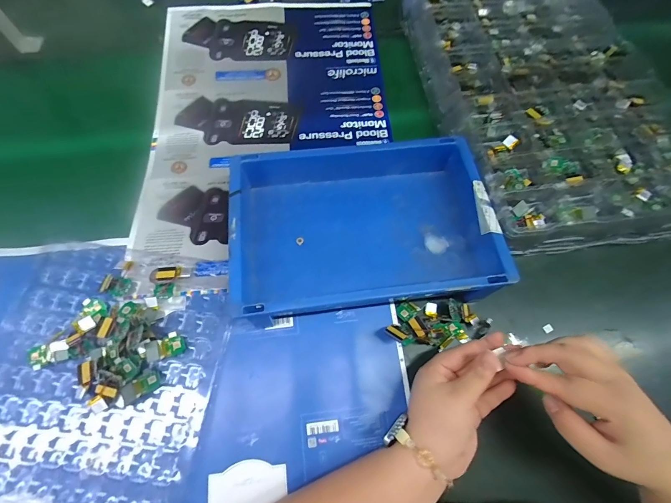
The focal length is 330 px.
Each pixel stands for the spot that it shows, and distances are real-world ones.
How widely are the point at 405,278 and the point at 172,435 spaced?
1.031ft

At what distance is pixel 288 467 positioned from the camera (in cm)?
33.8

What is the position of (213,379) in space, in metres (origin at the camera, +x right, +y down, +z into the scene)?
(-0.135, 0.141, 0.362)

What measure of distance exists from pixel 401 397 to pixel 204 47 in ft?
2.113

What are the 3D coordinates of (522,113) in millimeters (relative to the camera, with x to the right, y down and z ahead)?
(272, -201, 476)

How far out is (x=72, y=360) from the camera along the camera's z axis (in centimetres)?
35.9

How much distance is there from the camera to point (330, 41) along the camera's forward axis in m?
0.588

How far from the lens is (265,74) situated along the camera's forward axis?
566mm

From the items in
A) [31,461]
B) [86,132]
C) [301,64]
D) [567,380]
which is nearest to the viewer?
[567,380]

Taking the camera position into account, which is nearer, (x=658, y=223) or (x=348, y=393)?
(x=348, y=393)

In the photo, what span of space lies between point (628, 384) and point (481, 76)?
18.48 inches

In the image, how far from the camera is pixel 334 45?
1.926 feet

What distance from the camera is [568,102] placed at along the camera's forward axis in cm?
47.2

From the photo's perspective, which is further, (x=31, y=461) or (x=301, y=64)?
(x=301, y=64)

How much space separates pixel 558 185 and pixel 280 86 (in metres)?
0.449

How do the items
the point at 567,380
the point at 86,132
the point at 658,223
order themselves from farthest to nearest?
1. the point at 86,132
2. the point at 658,223
3. the point at 567,380

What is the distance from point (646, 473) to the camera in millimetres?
253

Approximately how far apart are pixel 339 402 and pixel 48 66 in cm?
93.2

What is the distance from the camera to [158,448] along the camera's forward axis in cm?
33.4

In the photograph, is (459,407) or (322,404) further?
(322,404)

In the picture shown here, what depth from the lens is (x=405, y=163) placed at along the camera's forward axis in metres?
0.464

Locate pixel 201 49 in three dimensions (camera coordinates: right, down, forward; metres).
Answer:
(-0.237, -0.356, 0.577)

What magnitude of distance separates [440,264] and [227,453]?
1.054 feet
